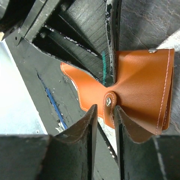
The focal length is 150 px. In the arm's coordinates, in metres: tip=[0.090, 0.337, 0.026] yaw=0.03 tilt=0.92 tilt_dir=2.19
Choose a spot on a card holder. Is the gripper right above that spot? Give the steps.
Card holder: pixel (147, 84)
Going straight down, the gripper lands at: (106, 107)
Error right in the image ≈ 0.042 m
Error up in the image ≈ 0.026 m
Image right, in the arm's axes = (cos(yaw), sin(yaw)) = (cos(0.03), sin(0.03)) = (1.000, 0.030)
Image up, in the arm's axes = (-sin(yaw), cos(yaw)) = (-0.030, 1.000)
Move = error right * image right + error up * image up = 0.042 * (1.000, 0.030) + 0.026 * (-0.030, 1.000) = (0.041, 0.027) m
New position = tip + move = (0.090, 0.337) + (0.041, 0.027) = (0.131, 0.364) m
Length of the move = sqrt(0.041^2 + 0.027^2) = 0.049 m
Lined up (within 0.02 m)? 0.049 >= 0.02, so no
